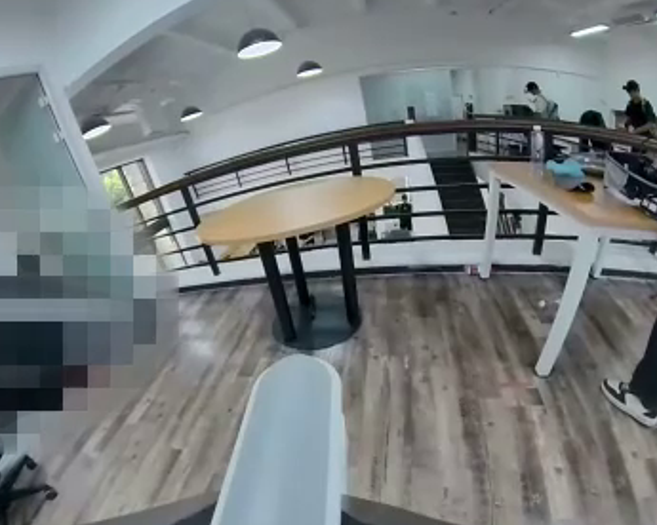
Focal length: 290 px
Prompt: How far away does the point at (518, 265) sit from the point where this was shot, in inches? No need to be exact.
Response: 76 inches

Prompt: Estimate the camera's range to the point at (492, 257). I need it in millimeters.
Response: 2010 millimeters

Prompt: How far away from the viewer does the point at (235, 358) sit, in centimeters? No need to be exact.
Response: 153 centimeters

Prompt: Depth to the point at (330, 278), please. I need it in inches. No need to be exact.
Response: 87 inches

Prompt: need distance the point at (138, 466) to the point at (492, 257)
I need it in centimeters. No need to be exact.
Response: 250 centimeters

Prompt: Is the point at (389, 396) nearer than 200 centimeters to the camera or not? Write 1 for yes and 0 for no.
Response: 1

